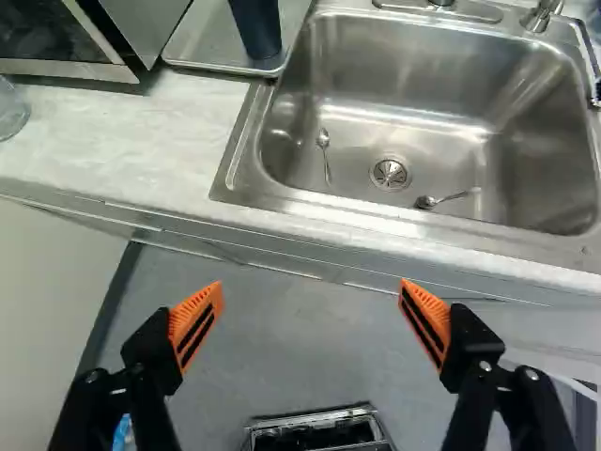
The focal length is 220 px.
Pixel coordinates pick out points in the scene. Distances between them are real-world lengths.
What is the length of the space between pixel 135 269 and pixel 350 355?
4.048 feet

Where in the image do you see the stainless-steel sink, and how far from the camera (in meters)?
(423, 89), 0.549 meters

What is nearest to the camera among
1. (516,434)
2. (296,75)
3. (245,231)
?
(516,434)

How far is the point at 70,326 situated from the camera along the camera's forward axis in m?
1.005

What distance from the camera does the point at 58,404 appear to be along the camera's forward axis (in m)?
0.999

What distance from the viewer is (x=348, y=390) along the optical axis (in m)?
1.047

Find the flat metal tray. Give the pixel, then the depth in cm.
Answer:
(202, 42), 43.2 cm

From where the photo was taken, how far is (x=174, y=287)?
47.16 inches

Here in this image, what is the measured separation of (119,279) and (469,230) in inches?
59.71

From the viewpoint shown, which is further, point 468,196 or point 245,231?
point 468,196

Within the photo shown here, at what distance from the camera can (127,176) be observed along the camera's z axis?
0.360 metres

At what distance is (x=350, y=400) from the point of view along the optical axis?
1.036m

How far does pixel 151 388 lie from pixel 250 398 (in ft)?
3.987

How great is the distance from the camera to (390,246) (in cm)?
31.2

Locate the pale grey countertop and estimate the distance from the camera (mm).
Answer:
[123,141], 377 mm

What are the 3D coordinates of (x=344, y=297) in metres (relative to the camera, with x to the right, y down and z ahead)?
(0.184, 0.327, 1.153)

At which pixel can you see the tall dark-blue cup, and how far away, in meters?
(255, 28), 0.365 meters

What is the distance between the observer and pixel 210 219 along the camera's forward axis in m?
0.342

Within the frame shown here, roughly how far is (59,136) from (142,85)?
171mm

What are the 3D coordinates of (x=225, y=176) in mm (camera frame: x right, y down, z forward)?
(-129, -90, 350)

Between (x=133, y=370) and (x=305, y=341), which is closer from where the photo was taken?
(x=133, y=370)
